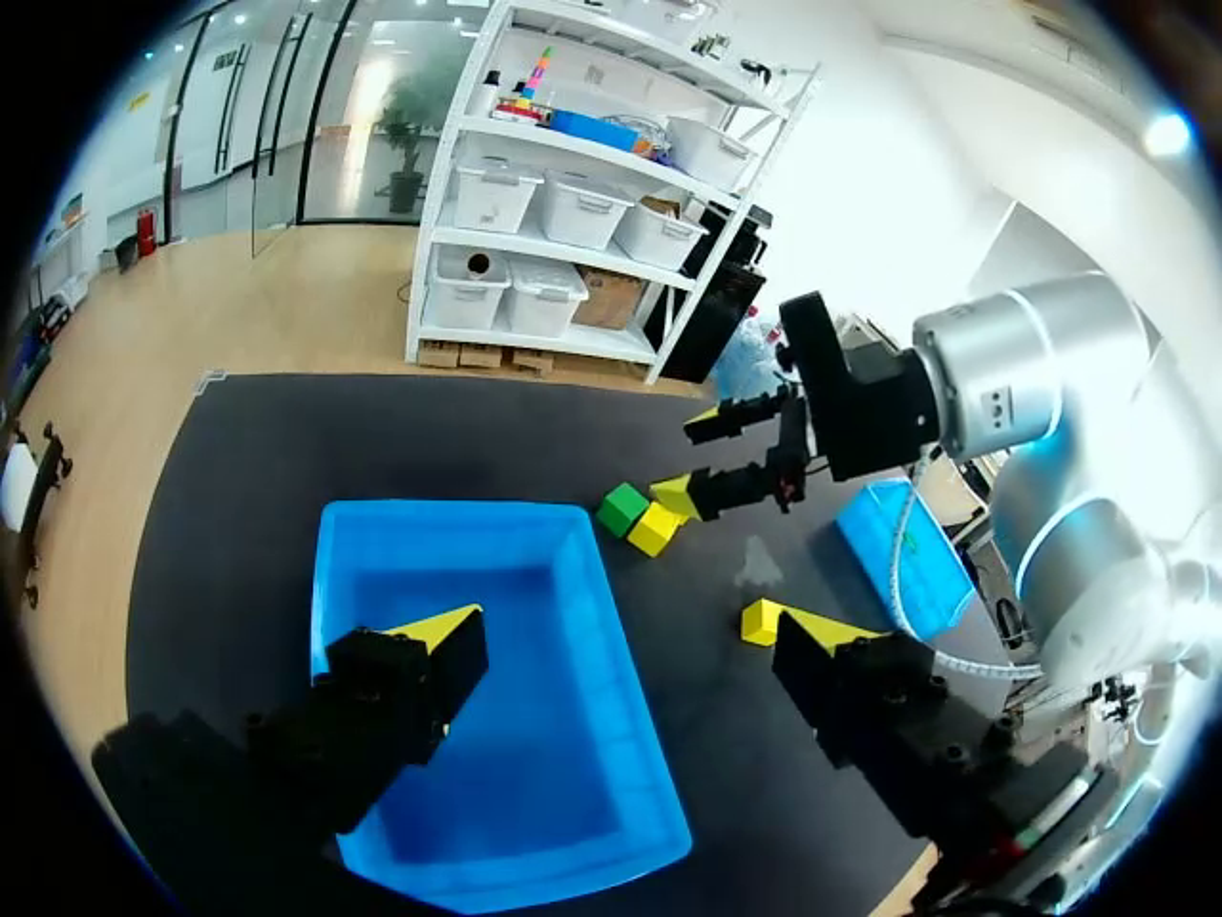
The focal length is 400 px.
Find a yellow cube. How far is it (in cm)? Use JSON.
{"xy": [659, 524], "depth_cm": 33.8}
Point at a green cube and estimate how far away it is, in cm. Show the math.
Pixel: (621, 507)
Opposite edges: (605, 527), (635, 492)
Size in the image = sqrt((635 - 605)^2 + (527 - 492)^2) = 46 px
Physical size ≈ 3.9 cm
Distance = focal length * physical size / size in the image = 400 * 3.9 / 46 = 33.9 cm
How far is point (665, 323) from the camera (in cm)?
181.4
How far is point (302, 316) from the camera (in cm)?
128.2
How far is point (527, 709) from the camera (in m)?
0.221
